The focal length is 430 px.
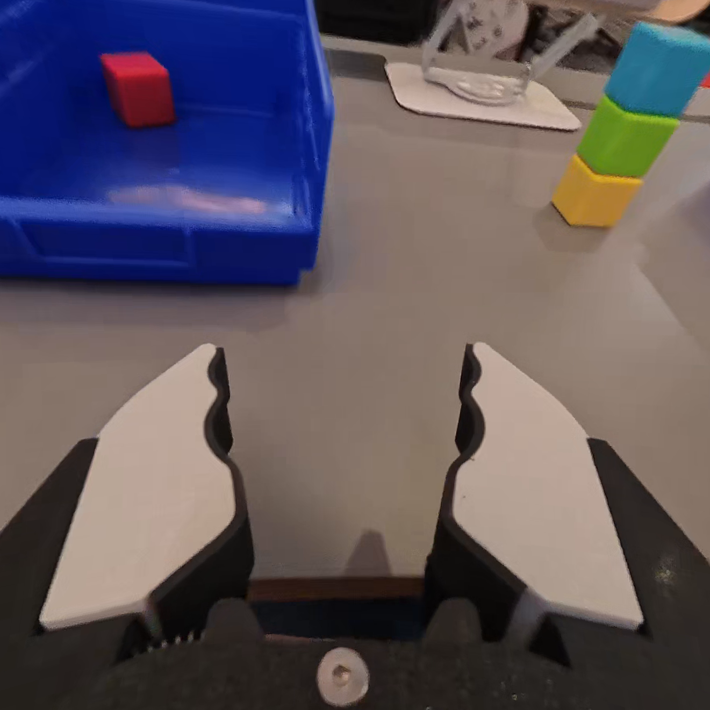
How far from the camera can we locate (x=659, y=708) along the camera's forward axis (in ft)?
0.16

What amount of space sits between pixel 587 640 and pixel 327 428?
0.15m

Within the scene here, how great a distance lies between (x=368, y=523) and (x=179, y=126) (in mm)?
386

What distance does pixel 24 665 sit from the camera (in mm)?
51

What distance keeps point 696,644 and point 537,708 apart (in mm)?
26

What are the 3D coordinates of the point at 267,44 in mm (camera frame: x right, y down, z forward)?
(-79, -274, 401)

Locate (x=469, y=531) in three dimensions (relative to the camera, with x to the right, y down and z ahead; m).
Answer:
(0.018, 0.029, 0.069)

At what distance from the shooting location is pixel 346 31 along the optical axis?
173.7 cm

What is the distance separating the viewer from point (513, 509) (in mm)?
72

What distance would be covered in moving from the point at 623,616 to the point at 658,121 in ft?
1.19

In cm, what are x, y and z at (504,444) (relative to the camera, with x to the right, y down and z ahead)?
(3.0, 1.8, 8.7)

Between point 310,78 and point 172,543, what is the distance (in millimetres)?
276

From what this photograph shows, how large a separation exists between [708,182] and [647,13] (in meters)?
0.18

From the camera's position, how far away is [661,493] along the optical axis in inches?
7.95

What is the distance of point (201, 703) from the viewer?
4.5 cm

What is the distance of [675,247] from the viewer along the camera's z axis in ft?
1.20

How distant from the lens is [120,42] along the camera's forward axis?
387 mm

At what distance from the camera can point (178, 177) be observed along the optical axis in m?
0.34
